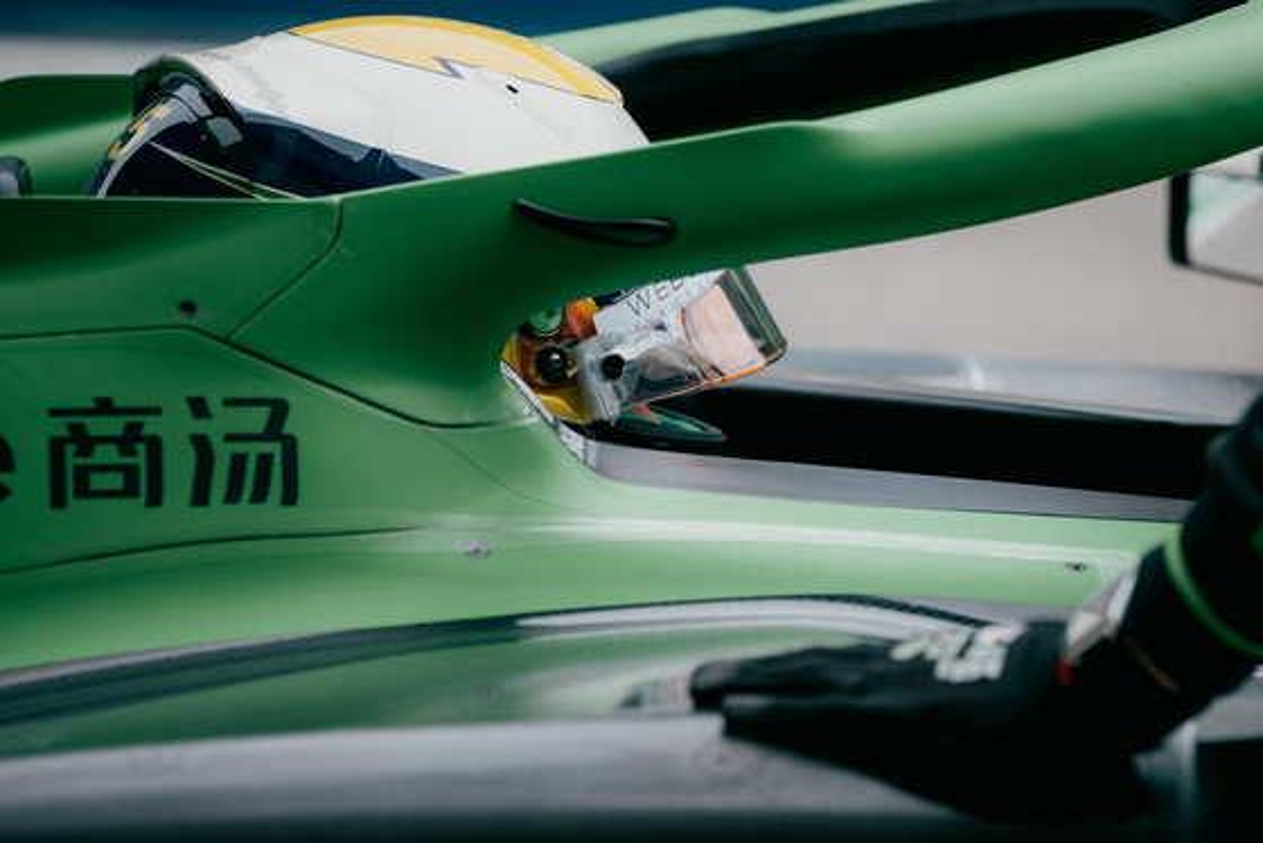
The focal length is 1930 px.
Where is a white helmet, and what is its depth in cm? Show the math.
Pixel: (434, 134)
Opposite edges: (163, 59), (779, 343)
Span in pixels = √((779 − 163)² + (343 − 59)²) = 678 px
True span ≈ 33.2 cm
Distance from the camera = focal length × true span ÷ span in pixels = 1930 × 33.2 ÷ 678 = 94.5 cm
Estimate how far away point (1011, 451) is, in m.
1.151
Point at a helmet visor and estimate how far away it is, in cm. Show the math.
Pixel: (675, 341)
Opposite edges: (578, 375), (765, 309)
Span in pixels = √((765 − 578)² + (375 − 309)²) = 198 px
True span ≈ 10.0 cm
Distance from the camera = focal length × true span ÷ span in pixels = 1930 × 10.0 ÷ 198 = 97.5 cm
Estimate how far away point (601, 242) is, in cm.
81.4
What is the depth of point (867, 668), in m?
0.717
